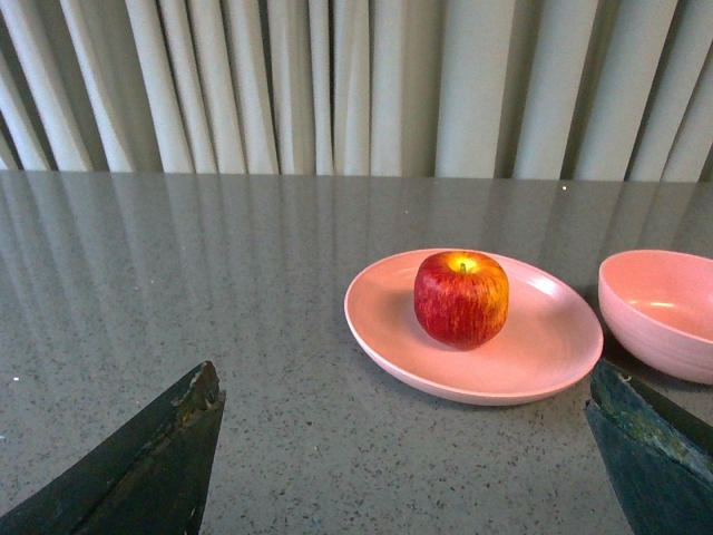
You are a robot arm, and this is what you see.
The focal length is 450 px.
camera range to the apple: 302 mm
fingertips → the plate located at x=546, y=348: 278 mm
the bowl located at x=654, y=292 forward distance from tips along the gripper's pointing direction: 242 mm
the bowl lateral displacement from the gripper axis: right: 247 mm
the apple offset from gripper (L/R): right: 63 mm
